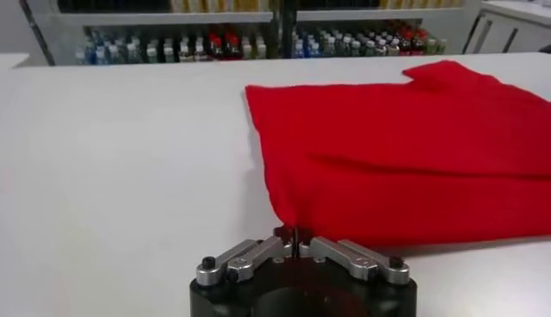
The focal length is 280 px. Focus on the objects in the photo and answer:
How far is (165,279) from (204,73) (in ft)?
1.33

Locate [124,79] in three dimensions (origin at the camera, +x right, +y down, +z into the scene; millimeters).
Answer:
(-276, -146, 504)

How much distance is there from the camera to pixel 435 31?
160.0cm

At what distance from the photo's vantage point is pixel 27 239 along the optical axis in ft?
0.84

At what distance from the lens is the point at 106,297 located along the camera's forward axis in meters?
0.22

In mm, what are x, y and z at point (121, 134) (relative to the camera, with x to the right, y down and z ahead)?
(-212, -36, 381)

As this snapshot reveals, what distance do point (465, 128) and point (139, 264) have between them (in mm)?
464

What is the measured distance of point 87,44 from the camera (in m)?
1.23

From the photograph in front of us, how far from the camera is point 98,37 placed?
1.28 meters

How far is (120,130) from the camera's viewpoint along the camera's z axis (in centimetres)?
38.8

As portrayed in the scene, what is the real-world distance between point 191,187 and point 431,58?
64.0 cm

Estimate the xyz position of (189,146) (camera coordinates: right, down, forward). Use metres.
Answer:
(-0.115, -0.019, 0.370)

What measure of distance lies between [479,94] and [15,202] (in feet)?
2.30

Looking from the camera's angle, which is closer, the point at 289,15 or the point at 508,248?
the point at 508,248

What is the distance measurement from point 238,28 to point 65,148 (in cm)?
123.9

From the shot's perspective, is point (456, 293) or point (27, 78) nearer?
point (456, 293)

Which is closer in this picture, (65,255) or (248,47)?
(65,255)

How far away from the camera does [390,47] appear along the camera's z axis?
4.709ft

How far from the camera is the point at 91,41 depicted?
124.9 cm

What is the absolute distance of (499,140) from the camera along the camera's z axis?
403 mm

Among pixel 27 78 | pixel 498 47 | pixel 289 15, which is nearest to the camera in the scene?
pixel 27 78

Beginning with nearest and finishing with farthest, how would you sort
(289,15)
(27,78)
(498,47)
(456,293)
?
(456,293)
(27,78)
(289,15)
(498,47)

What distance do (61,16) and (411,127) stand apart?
127.9 centimetres
